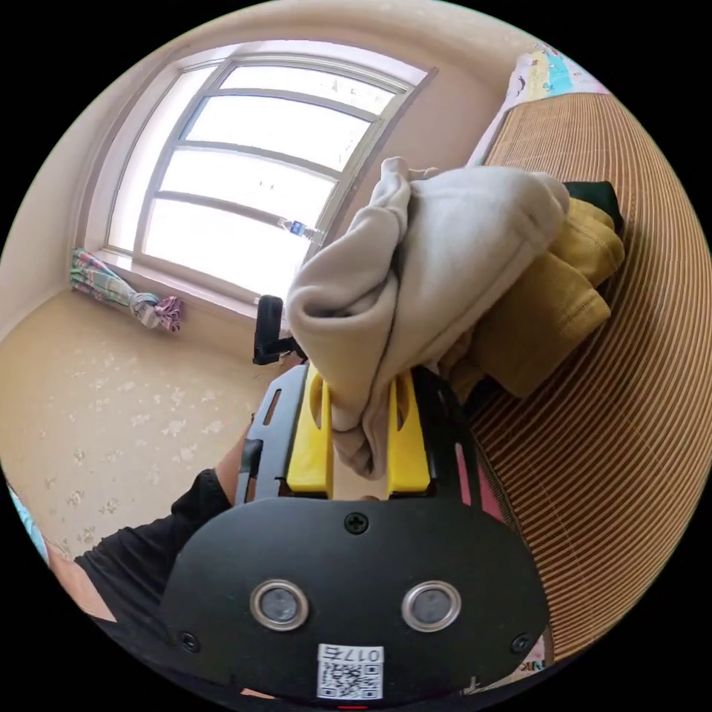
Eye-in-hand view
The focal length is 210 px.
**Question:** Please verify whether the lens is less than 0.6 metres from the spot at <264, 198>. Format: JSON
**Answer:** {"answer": false}

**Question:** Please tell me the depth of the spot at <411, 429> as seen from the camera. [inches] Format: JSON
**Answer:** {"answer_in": 3.0}

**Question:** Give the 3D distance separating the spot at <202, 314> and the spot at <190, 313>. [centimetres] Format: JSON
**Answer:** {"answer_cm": 9.4}

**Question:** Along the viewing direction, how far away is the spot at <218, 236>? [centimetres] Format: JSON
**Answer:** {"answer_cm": 96.3}

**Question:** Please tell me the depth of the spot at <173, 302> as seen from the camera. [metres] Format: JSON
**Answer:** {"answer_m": 0.897}

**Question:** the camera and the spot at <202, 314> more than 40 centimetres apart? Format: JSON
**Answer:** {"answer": true}

